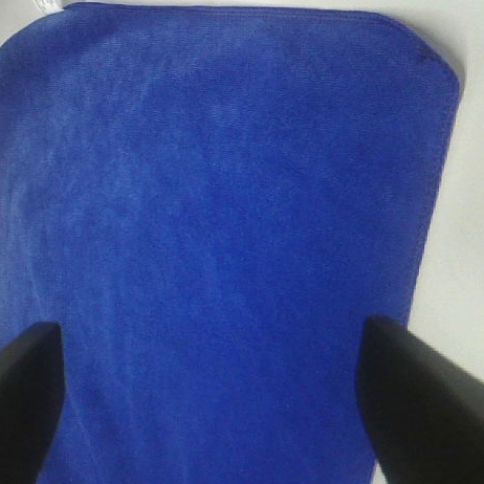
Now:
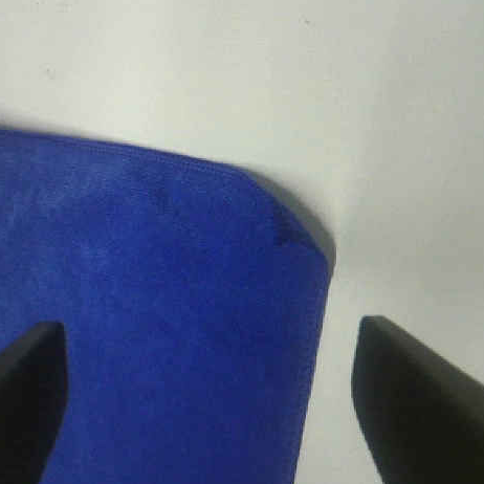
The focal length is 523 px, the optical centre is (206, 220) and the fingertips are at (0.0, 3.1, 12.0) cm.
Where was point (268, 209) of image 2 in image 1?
[401, 44]
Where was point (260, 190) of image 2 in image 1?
[394, 27]
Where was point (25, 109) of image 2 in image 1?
out of view
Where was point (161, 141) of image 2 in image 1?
[294, 0]
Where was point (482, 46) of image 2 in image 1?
out of view
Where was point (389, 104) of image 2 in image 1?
out of view
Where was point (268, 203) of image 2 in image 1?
[402, 38]
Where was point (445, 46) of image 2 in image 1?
out of view
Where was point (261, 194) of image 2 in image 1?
[395, 31]
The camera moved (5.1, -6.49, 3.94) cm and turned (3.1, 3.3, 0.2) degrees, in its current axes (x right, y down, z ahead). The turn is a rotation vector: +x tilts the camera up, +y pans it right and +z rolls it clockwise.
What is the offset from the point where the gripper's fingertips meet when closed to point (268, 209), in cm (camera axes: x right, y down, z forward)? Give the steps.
Match in image 1: (401, 44)
Lens distortion: small
With the camera's turn undone = (401, 44) rotated by (-3.1, -3.3, -0.2) degrees = (364, 77)
Parallax in y = 77 - 209 = -132 px
Pixels from centre = 77 - 220 = -143 px
Depth = (focal length · move down - pixels from centre · move ahead) / parallax = (523 · (-6.49) - (-143) · 3.94) / (-132) = (-3394.27 - (-563.42)) / (-132) = -2830.85 / (-132) = 21.4 cm
Right of the camera = (x - centre x) · depth / focal length = (268 - 206) · 21.4 / 523 = 2.5 cm
Down from the camera = (y - centre y) · depth / focal length = (209 - 220) · 21.4 / 523 = -0.5 cm
Offset = (right, down, depth) - fingertips = (2.5, -0.5, 21.4) - (0.0, 3.1, 12.0) = (2.5, -3.6, 9.4) cm
Between the fingers? no
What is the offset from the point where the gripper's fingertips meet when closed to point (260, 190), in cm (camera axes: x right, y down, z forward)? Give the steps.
Match in image 1: (394, 27)
Lens distortion: small
With the camera's turn undone = (394, 27) rotated by (-3.1, -3.3, -0.2) degrees = (357, 61)
Parallax in y = 61 - 190 = -129 px
Pixels from centre = 61 - 220 = -159 px
Depth = (focal length · move down - pixels from centre · move ahead) / parallax = (523 · (-6.49) - (-159) · 3.94) / (-129) = (-3394.27 - (-626.46)) / (-129) = -2767.81 / (-129) = 21.5 cm
Right of the camera = (x - centre x) · depth / focal length = (260 - 206) · 21.5 / 523 = 2.2 cm
Down from the camera = (y - centre y) · depth / focal length = (190 - 220) · 21.5 / 523 = -1.2 cm
Offset = (right, down, depth) - fingertips = (2.2, -1.2, 21.5) - (0.0, 3.1, 12.0) = (2.2, -4.3, 9.5) cm
Between the fingers? no
